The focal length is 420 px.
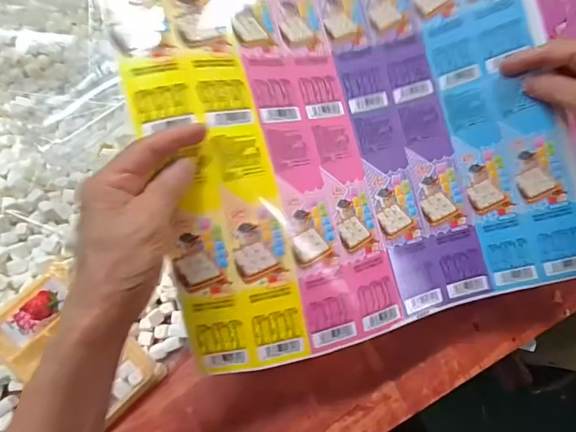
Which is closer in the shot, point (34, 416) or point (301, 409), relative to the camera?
point (34, 416)

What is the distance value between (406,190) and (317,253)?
0.316 feet

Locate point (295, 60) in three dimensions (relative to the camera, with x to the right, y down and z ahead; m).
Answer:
(0.008, -0.126, 0.333)

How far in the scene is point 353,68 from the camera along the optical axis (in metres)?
0.341

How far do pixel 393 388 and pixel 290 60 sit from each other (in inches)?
11.92

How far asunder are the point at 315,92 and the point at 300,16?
6.8cm

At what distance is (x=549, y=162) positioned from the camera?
304 mm

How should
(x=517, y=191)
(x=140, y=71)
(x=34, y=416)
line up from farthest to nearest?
(x=517, y=191)
(x=140, y=71)
(x=34, y=416)

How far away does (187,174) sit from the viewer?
28.1 cm

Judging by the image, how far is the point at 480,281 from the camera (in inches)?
13.38

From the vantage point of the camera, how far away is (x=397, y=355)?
1.300 ft

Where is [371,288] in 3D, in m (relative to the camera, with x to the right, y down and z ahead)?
(0.068, 0.056, 0.331)

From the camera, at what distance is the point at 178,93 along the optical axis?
0.292m

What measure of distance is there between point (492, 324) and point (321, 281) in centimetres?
19.9

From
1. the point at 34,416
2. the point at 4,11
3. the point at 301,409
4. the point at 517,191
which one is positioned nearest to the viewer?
the point at 34,416

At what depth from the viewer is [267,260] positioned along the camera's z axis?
30.9cm

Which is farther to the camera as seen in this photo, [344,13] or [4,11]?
[4,11]

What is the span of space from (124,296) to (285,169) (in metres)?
0.129

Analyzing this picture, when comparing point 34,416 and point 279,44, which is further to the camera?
point 279,44

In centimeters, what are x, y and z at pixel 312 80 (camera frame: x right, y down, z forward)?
(2.2, -11.1, 33.5)

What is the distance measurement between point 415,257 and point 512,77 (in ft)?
0.545

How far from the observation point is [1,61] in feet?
1.565

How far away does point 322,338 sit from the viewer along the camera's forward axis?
322mm
